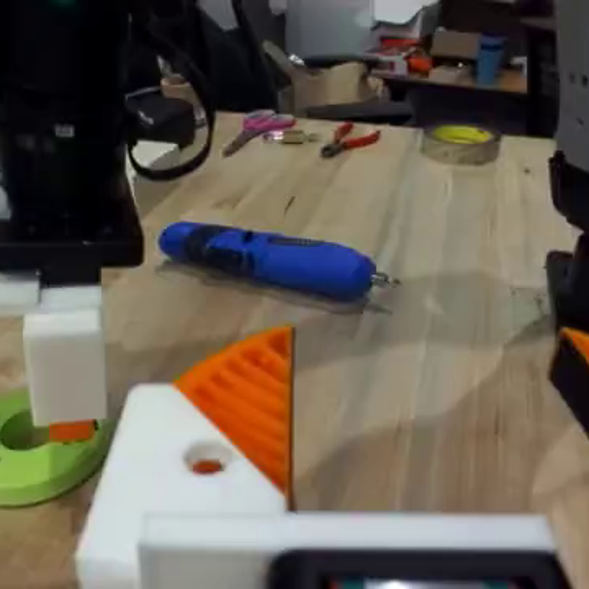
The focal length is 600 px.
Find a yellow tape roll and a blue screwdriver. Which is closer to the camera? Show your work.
Yellow tape roll: at (457, 144), depth: about 79.4 cm
Blue screwdriver: at (311, 267), depth: about 50.2 cm
Depths: 50.2 < 79.4
Answer: blue screwdriver
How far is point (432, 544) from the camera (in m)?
0.10
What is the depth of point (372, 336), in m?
0.48
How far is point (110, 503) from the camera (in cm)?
12.4
